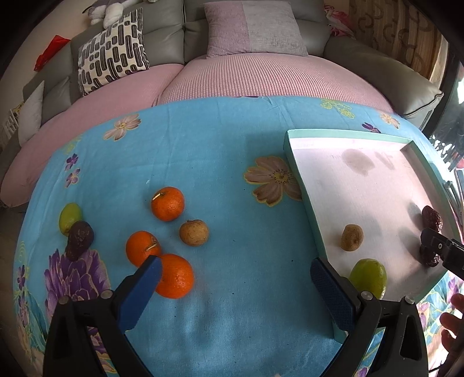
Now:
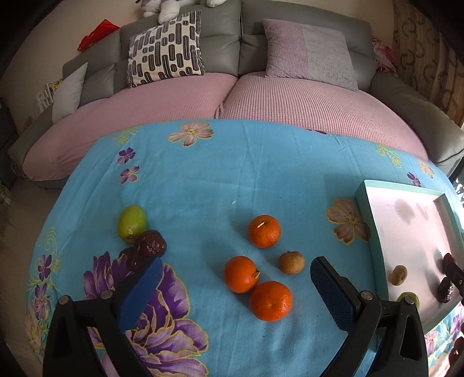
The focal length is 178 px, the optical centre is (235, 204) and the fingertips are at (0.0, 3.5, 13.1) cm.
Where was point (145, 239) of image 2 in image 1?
[73, 229]
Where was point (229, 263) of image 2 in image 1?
[129, 239]
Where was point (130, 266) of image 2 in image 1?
[68, 256]
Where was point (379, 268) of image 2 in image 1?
[315, 229]
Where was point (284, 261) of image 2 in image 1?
[182, 231]
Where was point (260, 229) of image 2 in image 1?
[156, 201]
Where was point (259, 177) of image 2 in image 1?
[174, 152]
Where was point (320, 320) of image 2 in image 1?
[238, 299]
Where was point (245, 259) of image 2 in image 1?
[141, 233]
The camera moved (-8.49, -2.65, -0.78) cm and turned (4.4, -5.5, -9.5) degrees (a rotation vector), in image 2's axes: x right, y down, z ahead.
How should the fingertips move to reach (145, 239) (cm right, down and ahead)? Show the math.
In image 1: (73, 229)
Lens distortion: too large to triangulate
Depth by eye ≈ 16.8 cm
Right of the camera ≈ -9.5 cm
Down from the camera ≈ 3.7 cm
Offset = (right, down, depth) - fingertips = (-9.5, 3.7, 16.8) - (0.0, 3.5, 13.1) = (-9.5, 0.2, 3.7) cm
Would closing now pinch that exact spot? no
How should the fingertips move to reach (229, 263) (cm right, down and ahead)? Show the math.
In image 1: (129, 239)
Lens distortion: too large to triangulate
Depth by eye ≈ 15.7 cm
Right of the camera ≈ -0.5 cm
Down from the camera ≈ 5.4 cm
Offset = (right, down, depth) - fingertips = (-0.5, 5.4, 15.7) - (0.0, 3.5, 13.1) = (-0.5, 1.9, 2.6) cm
Would closing now pinch that exact spot? no
